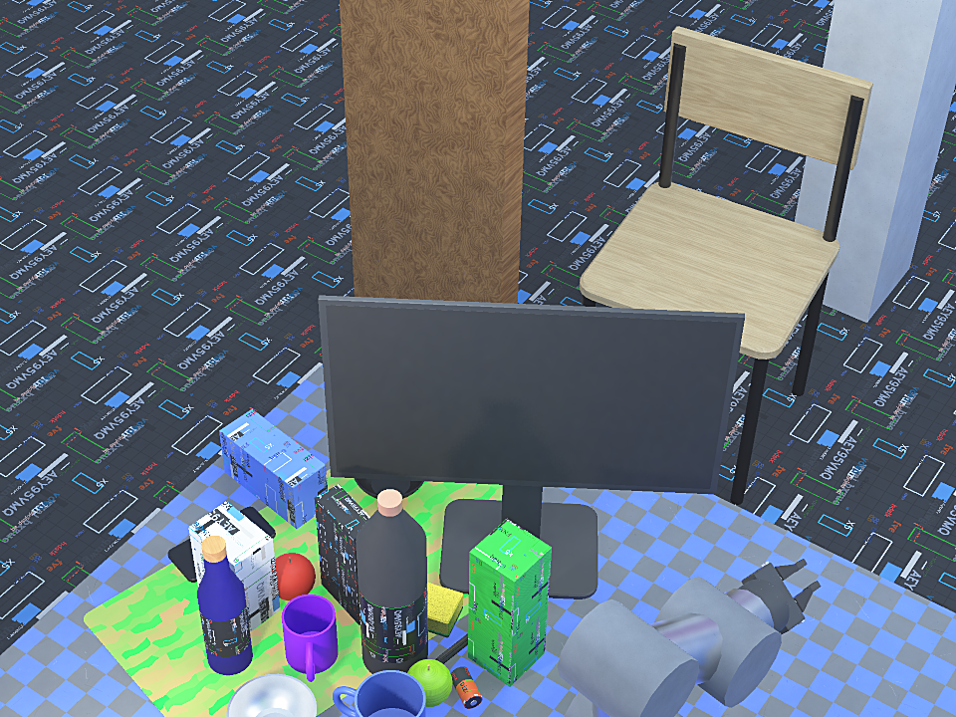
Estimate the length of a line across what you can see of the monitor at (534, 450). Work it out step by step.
Actual size ≈ 52.0 cm
Opposite edges: (329, 442), (721, 458)
Size in pixels = √((721 − 329)² + (458 − 442)²) = 392 px
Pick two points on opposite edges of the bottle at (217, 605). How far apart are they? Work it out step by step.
Actual size ≈ 5.7 cm
Opposite edges: (199, 608), (245, 602)
Size in pixels = √((245 − 199)² + (608 − 602)²) = 46 px
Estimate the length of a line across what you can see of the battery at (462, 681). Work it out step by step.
Actual size ≈ 5.6 cm
Opposite edges: (456, 668), (475, 707)
Size in pixels = √((475 − 456)² + (707 − 668)²) = 43 px
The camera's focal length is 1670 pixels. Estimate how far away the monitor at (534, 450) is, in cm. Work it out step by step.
Depth = focal length × actual size / size in pixels = 1670 × 52.0 / 392 = 221.5 cm
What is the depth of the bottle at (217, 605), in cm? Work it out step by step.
Depth = focal length × actual size / size in pixels = 1670 × 5.7 / 46 = 206.9 cm
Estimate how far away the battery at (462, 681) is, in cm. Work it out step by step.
Depth = focal length × actual size / size in pixels = 1670 × 5.6 / 43 = 217.5 cm
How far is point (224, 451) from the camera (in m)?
2.43
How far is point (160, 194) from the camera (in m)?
4.37
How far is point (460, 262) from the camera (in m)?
3.58
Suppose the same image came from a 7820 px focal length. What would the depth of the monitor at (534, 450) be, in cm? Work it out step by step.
Depth = focal length × actual size / size in pixels = 7820 × 52.0 / 392 = 1037.3 cm
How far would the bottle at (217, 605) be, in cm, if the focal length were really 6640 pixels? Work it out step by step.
Depth = focal length × actual size / size in pixels = 6640 × 5.7 / 46 = 822.8 cm
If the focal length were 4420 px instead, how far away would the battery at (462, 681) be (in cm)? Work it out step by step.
Depth = focal length × actual size / size in pixels = 4420 × 5.6 / 43 = 575.6 cm
